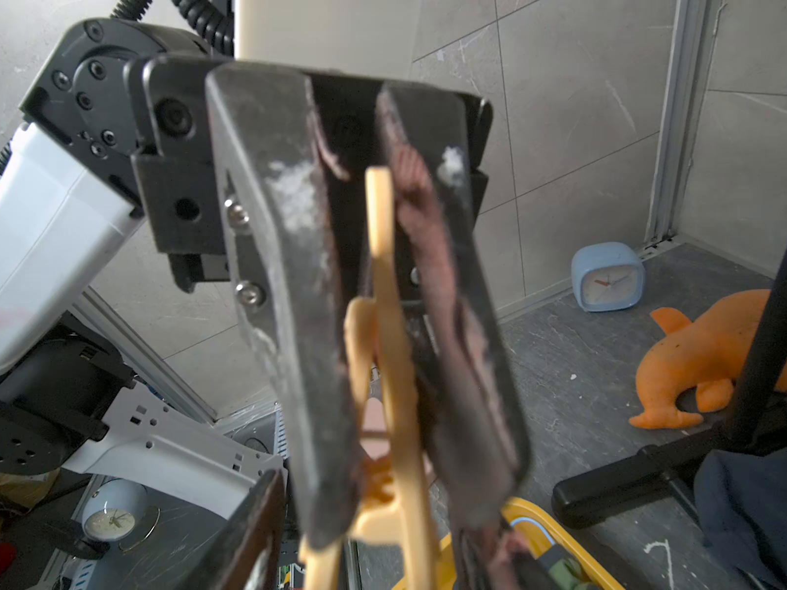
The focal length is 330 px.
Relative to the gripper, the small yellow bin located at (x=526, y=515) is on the right.
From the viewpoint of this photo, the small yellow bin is 13 inches away.
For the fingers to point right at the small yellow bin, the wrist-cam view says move down.
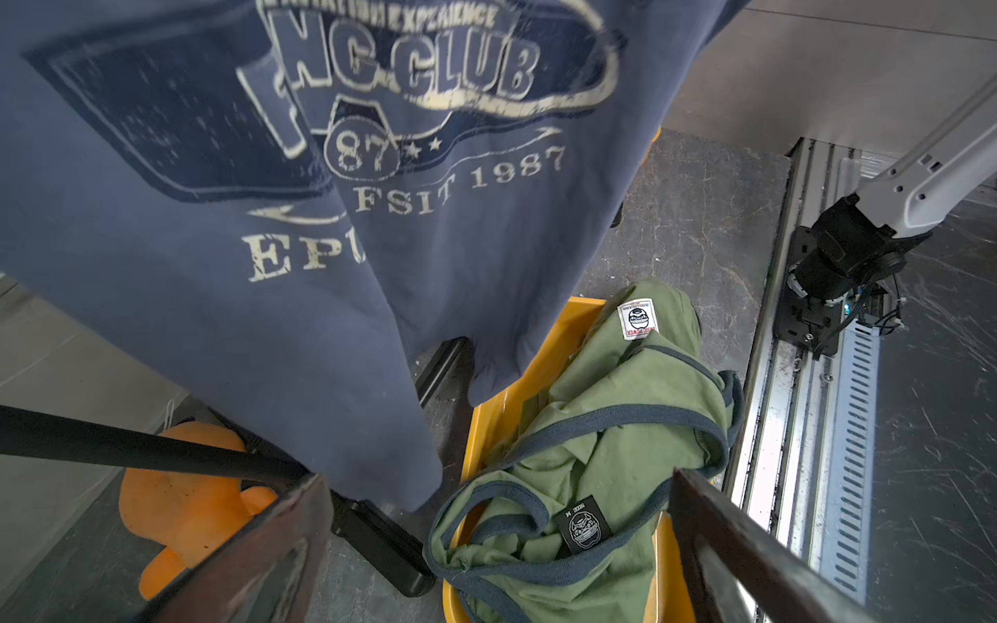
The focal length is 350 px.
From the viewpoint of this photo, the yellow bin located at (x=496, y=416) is 18 inches away.
